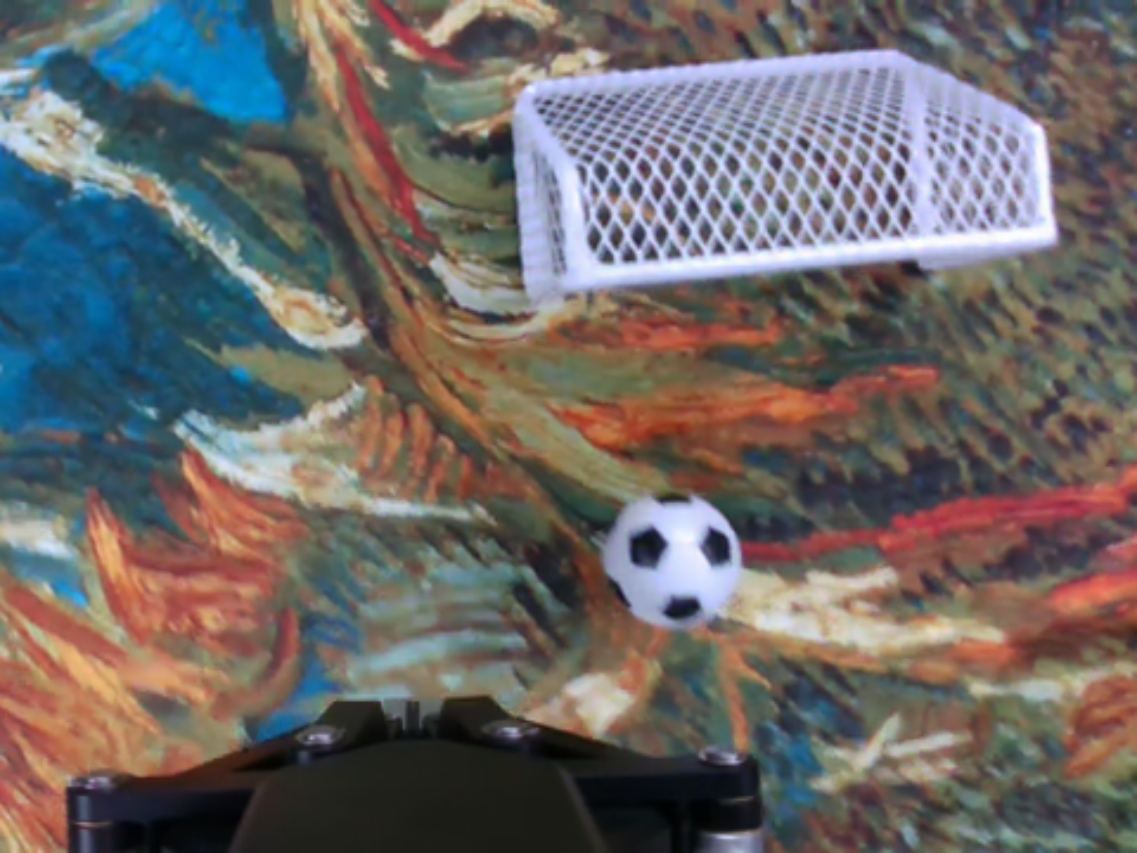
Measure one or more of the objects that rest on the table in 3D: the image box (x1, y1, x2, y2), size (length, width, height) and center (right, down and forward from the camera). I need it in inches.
1. black and white ball: [604, 495, 741, 630]; [1.2, 1.2, 1.3]; [0.9, 1.3, 11.3] in

